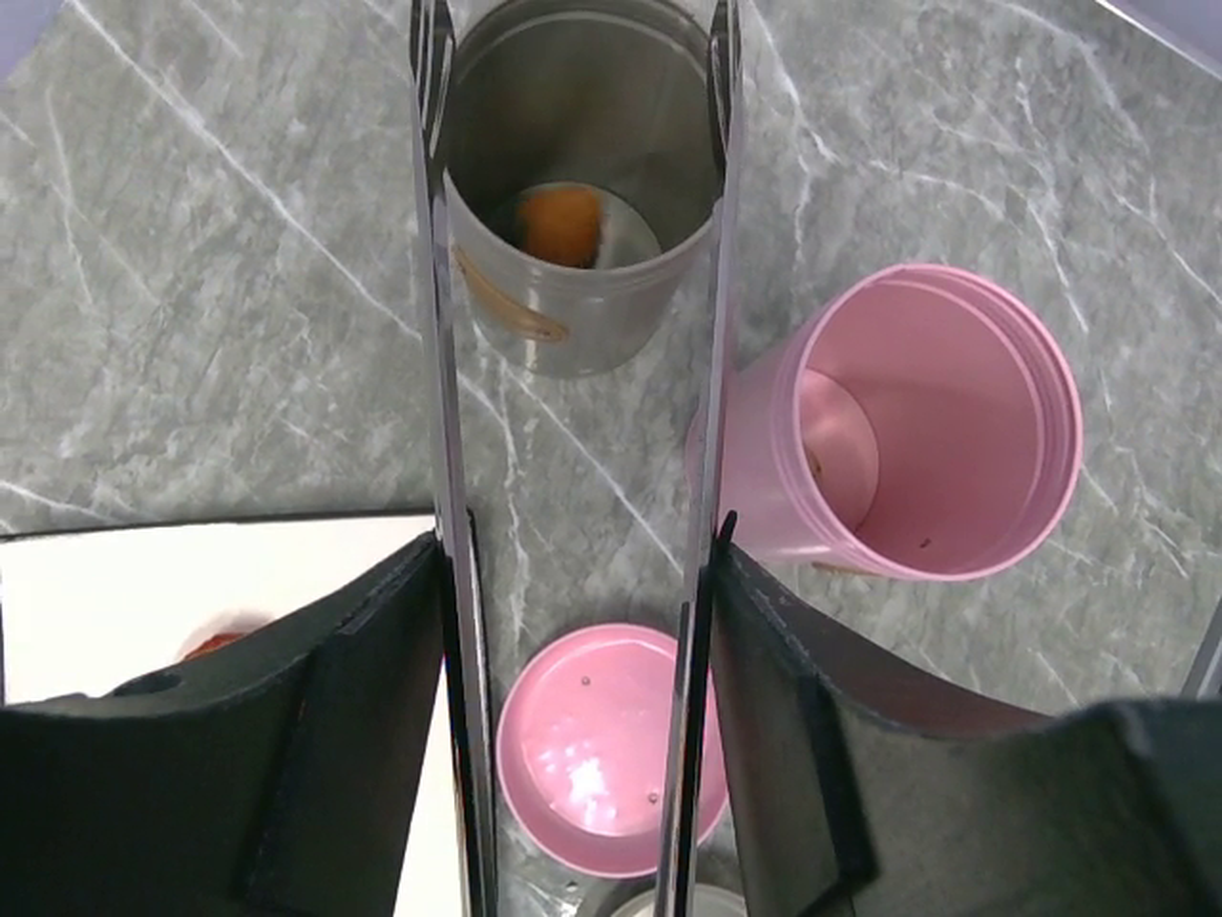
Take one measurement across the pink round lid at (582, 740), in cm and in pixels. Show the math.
Real span ≈ 10.7 cm
Edges: (572, 866), (592, 626)
Span in pixels = √((592 − 572)² + (866 − 626)²) = 241 px
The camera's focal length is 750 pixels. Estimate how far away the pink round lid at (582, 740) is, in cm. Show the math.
Depth = focal length × real span / span in pixels = 750 × 10.7 / 241 = 33.3 cm
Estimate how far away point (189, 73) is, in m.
0.383
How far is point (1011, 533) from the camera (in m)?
0.260
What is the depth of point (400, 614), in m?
0.111
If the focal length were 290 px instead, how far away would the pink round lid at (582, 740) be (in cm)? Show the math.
Depth = focal length × real span / span in pixels = 290 × 10.7 / 241 = 12.9 cm
